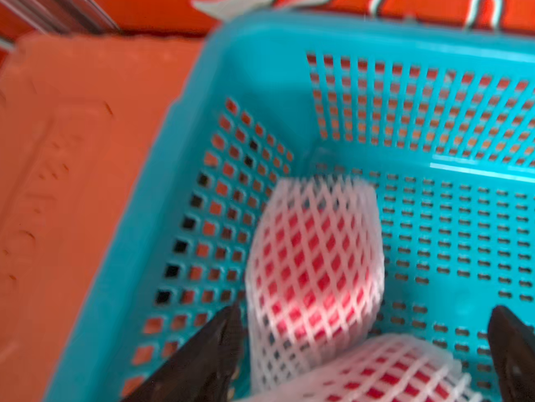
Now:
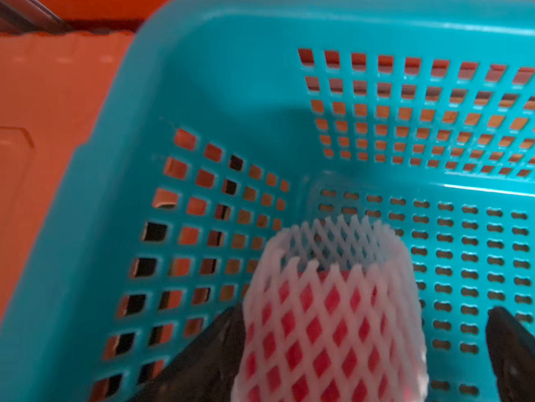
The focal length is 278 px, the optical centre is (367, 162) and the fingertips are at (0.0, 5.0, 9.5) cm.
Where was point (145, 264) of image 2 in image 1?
[196, 199]
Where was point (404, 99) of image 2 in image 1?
[392, 94]
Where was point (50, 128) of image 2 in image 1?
[125, 103]
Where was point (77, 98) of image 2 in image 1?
[143, 86]
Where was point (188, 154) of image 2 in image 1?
[225, 132]
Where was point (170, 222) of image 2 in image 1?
[212, 175]
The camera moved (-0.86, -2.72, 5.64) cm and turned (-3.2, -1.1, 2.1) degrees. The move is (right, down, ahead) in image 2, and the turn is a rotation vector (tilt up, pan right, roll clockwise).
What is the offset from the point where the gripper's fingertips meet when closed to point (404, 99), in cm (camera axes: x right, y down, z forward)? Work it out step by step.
Match in image 1: (392, 94)
Lens distortion: small
Without the rotation = (392, 94) rotated by (3.2, 1.1, -2.1) degrees = (395, 76)
Disparity in y = 76 - 99 = -23 px
Pixels from centre = 76 - 162 = -86 px
Depth = (focal length * move down - pixels from centre * move ahead) / disparity = (278 * (-2.72) - (-86) * 5.64) / (-23) = (-756.16 - (-485.04)) / (-23) = -271.12 / (-23) = 11.8 cm
Right of the camera: about 1.6 cm
Down from the camera: about -2.5 cm
From the fingertips = (right, down, depth) - fingertips = (1.6, -2.5, 11.8) - (0.0, 5.0, 9.5) = (1.6, -7.5, 2.3) cm
Is that point where the fingertips would close? no
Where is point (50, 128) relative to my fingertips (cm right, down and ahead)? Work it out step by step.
Match in image 1: (125, 103)
Lens distortion: small
Without the rotation = (125, 103) rotated by (3.2, 1.1, -2.1) degrees = (129, 97)
Disparity in x = 129 - 50 = 79 px
Pixels from centre = 129 - 367 = -238 px
Depth = (focal length * move right - pixels from centre * move ahead) / disparity = (278 * (-0.86) - (-238) * 5.64) / 79 = (-239.08 - (-1342.32)) / 79 = 1103.24 / 79 = 14.0 cm
Right of the camera = (x - centre x) * depth / focal length = (50 - 367) * 14.0 / 278 = -16.0 cm
Down from the camera = (y - centre y) * depth / focal length = (128 - 162) * 14.0 / 278 = -1.7 cm
From the fingertips = (right, down, depth) - fingertips = (-16.0, -1.7, 14.0) - (0.0, 5.0, 9.5) = (-16.0, -6.7, 4.5) cm
Is that point where the fingertips would close? no
